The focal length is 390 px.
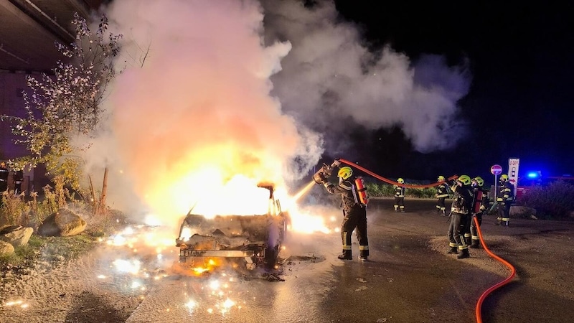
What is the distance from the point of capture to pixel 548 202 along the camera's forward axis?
51.6 ft

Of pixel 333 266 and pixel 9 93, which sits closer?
pixel 333 266

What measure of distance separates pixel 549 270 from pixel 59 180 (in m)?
11.2

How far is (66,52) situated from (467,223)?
1080 centimetres

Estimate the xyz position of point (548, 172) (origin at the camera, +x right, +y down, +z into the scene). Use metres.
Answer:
(24.75, 1.05, 36.56)

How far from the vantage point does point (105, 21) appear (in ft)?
33.8

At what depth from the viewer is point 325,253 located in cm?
832

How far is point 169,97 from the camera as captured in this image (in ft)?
33.3

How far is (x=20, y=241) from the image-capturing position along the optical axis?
7.25m

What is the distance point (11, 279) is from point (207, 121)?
5.29 meters

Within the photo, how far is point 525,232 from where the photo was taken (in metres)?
11.6

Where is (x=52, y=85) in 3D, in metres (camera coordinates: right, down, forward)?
(-5.98, -1.93, 9.86)

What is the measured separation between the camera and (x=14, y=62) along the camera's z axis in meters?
16.5

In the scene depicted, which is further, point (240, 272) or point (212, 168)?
point (212, 168)

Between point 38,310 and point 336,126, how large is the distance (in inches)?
769

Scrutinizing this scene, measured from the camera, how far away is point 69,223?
857 cm

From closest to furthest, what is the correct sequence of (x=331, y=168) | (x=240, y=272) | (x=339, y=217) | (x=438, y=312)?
(x=438, y=312) < (x=240, y=272) < (x=331, y=168) < (x=339, y=217)

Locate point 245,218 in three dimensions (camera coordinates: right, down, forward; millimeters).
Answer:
(-762, 1035, 7012)

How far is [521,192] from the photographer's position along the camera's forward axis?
56.3 feet

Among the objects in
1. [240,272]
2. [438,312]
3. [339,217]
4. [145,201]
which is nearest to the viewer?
[438,312]

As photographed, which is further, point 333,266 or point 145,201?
point 145,201

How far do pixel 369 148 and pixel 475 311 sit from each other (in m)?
37.1

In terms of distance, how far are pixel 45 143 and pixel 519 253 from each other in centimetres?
1157
